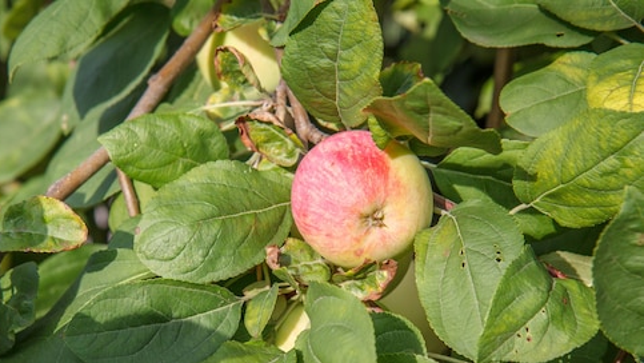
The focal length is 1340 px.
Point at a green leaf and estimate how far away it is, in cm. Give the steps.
Pixel: (152, 326)
Edges: (64, 339), (240, 314)
Size in the image = √((240 − 64)² + (339 − 314)²) = 178 px
Actual size ≈ 8.3 cm
Distance = focal length × actual size ÷ size in the image = 1340 × 8.3 ÷ 178 = 62.5 cm
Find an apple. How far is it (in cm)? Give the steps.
Pixel: (360, 199)
Edges: (292, 191), (431, 207)
Size in the image = √((431 − 292)² + (207 − 191)²) = 140 px
Actual size ≈ 6.4 cm
Distance = focal length × actual size ÷ size in the image = 1340 × 6.4 ÷ 140 = 61.3 cm
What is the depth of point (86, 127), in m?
0.83
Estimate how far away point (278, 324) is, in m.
0.65
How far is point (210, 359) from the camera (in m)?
0.61
